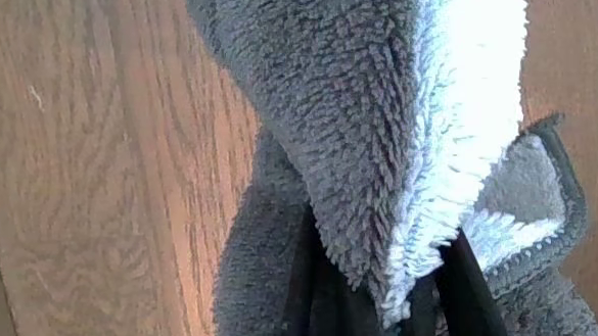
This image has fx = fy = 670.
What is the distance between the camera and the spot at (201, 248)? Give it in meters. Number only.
0.503
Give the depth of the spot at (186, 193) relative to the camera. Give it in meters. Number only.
0.487
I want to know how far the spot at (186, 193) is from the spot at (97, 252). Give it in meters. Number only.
0.085
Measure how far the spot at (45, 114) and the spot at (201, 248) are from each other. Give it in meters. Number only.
0.144
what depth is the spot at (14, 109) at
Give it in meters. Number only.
0.464
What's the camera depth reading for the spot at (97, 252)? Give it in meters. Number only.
0.503
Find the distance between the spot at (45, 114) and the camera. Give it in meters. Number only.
0.466
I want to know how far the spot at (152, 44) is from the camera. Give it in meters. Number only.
0.451
